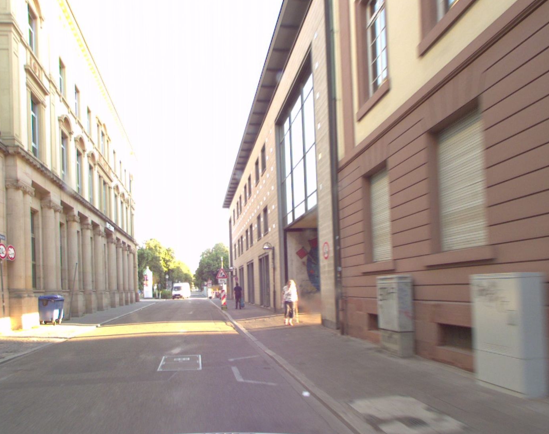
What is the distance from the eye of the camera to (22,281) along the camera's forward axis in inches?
555

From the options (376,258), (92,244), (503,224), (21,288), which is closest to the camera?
(503,224)

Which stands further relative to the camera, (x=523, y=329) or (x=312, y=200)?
(x=312, y=200)

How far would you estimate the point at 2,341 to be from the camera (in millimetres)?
10851

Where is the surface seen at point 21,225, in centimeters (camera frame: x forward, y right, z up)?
(1458, -1027, -27)

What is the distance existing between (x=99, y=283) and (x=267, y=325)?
1771 centimetres

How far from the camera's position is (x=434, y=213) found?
7.48 metres

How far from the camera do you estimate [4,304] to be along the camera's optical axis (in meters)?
12.7

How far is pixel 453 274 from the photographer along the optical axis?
22.0ft

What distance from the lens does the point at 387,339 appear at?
311 inches

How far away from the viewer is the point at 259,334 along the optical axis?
38.9 ft

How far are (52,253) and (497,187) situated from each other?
60.7 feet

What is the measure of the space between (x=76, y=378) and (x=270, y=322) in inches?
385

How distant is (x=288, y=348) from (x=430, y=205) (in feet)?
14.6

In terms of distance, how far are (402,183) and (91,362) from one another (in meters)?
7.53

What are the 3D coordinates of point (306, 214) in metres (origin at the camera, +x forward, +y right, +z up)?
(15.97, 1.16, 0.04)

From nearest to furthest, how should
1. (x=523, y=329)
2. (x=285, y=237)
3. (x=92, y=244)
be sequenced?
(x=523, y=329), (x=285, y=237), (x=92, y=244)

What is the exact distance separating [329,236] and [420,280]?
506cm

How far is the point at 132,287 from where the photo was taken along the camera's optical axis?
132ft

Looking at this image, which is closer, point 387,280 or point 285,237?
point 387,280

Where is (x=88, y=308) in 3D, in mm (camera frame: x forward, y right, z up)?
(23511, -12338, -5838)

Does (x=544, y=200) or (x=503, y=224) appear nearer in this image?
(x=544, y=200)

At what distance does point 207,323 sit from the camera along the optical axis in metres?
16.7
